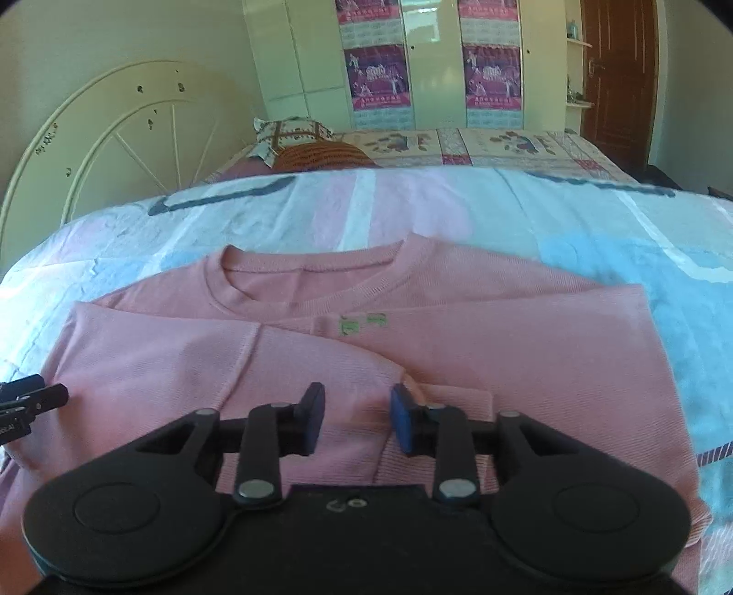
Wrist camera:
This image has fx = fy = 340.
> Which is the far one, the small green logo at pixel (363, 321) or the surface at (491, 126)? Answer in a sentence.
The farther one is the surface at (491, 126).
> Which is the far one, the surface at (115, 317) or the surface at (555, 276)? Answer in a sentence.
The farther one is the surface at (115, 317).
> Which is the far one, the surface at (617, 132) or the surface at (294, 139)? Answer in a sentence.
The farther one is the surface at (617, 132).
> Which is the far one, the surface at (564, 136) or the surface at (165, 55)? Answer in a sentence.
The farther one is the surface at (564, 136).
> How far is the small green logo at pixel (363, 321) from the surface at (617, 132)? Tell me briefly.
Estimated: 334.2 cm.
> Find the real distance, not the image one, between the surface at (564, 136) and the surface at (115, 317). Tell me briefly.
approx 198.7 cm
